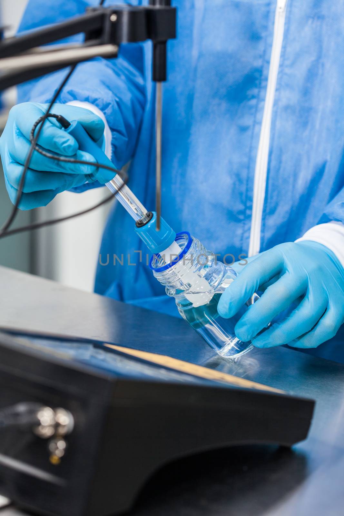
Whats the length of the blue ring on bottle near (175, 259)
(in inches) Number only.
Answer: 1.7
How far should the jaws open to grab the ph meter probe, in inches? Number only.
Answer: 0.5
I'd like to know the distance between the clear plastic bottle near (201, 292) and the ph meter probe near (130, 200). (in inches) Number only.
Answer: 3.9
